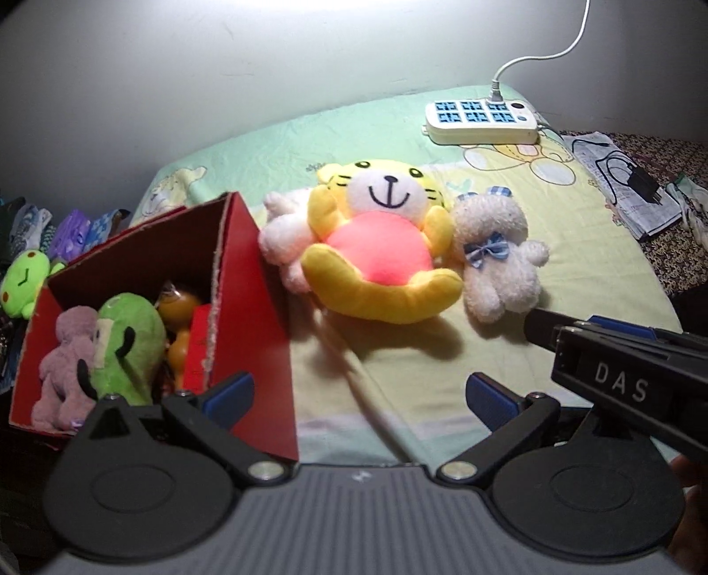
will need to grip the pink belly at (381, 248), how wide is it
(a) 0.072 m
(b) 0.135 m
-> a
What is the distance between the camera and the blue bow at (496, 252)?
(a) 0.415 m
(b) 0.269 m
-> b
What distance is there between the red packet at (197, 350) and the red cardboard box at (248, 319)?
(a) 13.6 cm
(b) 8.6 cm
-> b
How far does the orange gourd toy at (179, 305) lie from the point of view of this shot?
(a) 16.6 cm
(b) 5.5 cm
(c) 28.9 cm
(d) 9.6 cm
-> c
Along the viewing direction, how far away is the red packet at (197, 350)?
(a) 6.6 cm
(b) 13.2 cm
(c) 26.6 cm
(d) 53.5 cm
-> c
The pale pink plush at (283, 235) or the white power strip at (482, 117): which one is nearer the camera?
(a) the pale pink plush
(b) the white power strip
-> a
